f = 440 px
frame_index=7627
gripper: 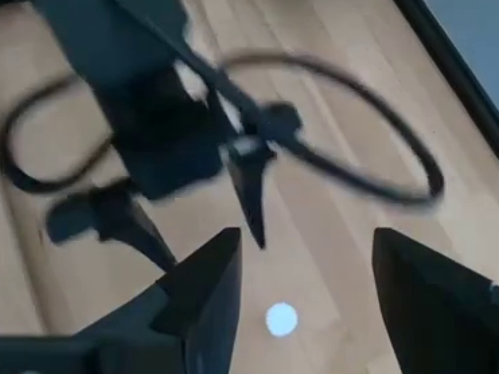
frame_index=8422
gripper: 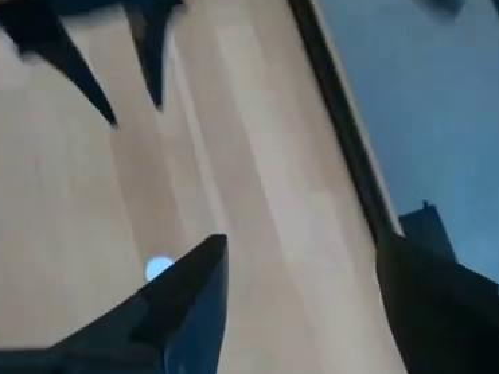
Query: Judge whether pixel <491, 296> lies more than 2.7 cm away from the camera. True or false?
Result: True
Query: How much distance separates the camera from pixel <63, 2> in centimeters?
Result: About 22.6 cm
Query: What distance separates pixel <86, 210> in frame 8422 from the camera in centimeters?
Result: About 43.2 cm
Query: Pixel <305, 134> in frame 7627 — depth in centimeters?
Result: About 48.1 cm
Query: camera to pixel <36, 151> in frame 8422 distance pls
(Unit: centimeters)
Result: About 43.6 cm
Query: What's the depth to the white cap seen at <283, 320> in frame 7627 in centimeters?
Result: About 42.0 cm
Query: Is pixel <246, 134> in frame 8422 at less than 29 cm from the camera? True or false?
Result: False
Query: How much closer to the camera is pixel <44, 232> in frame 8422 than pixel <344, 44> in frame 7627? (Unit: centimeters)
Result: 9.7 cm
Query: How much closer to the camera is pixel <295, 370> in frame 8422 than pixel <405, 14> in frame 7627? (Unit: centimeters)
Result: 10.1 cm
